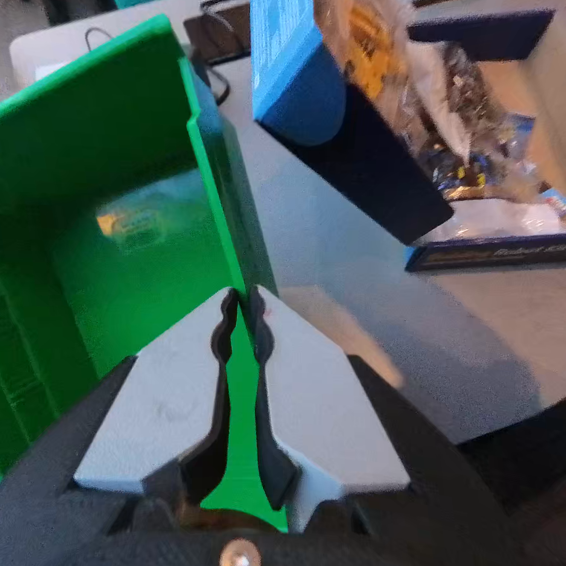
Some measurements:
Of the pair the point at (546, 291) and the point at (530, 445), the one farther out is the point at (546, 291).
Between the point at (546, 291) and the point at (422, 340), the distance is 0.153 m.
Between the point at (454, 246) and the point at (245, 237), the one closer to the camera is the point at (245, 237).
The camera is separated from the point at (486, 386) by 0.370 m.
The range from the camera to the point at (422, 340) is 0.386 m.
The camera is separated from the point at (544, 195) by 0.459 m.
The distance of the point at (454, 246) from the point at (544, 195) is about 0.174 m.
